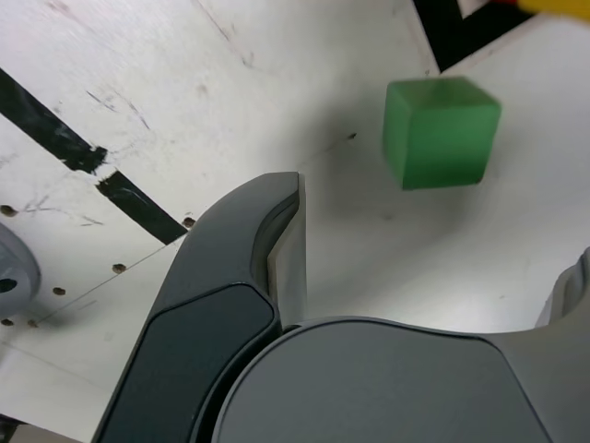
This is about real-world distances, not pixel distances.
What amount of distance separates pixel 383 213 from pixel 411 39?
0.334 feet

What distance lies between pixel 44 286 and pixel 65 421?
0.20 meters

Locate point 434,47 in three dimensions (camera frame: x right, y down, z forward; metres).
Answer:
(0.068, -0.084, 0.171)

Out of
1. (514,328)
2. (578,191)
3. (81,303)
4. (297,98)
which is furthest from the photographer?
(514,328)

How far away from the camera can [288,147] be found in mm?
198

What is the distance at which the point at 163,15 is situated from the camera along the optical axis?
0.513 feet

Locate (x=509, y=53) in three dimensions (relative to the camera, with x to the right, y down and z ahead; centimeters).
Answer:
(10.7, -8.3, 17.5)

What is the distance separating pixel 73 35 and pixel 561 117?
0.25 metres

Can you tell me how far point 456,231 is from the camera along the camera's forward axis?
24.4 cm

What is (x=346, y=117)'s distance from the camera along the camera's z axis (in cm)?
19.0

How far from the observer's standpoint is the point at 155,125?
7.30 inches

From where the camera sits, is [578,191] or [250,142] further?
[578,191]

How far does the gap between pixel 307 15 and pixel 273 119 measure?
51 mm

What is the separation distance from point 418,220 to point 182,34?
17.3 centimetres

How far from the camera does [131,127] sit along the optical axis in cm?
18.6

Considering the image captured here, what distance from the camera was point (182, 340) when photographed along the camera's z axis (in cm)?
6.7

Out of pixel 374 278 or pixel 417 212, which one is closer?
pixel 417 212

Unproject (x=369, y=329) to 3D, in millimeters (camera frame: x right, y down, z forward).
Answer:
(13, 19, 63)

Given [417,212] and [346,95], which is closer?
[346,95]

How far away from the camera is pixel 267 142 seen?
196 mm

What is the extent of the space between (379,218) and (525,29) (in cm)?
12.2

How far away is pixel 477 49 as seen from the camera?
0.17 meters

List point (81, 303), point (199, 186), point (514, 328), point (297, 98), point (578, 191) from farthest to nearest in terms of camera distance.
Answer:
point (514, 328)
point (81, 303)
point (578, 191)
point (199, 186)
point (297, 98)
